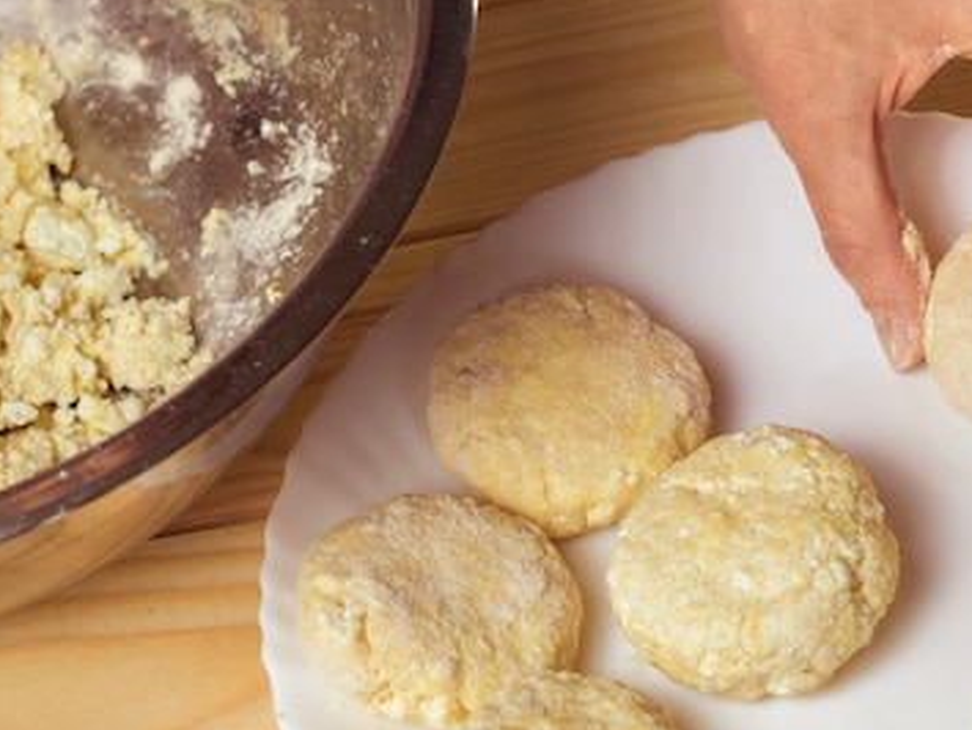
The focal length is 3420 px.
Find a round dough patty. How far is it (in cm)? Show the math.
Location: (756, 563)
Edge pixels: (621, 629), (880, 503)
Apparent size = sqrt((880 - 621)^2 + (629 - 503)^2) = 288 px
Actual size: about 6.3 cm
Distance from the camera = focal length * actual size / apparent size = 3420 * 6.3 / 288 = 74.8 cm
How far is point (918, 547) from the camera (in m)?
0.773
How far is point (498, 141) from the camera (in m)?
0.893
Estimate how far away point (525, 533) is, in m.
0.773
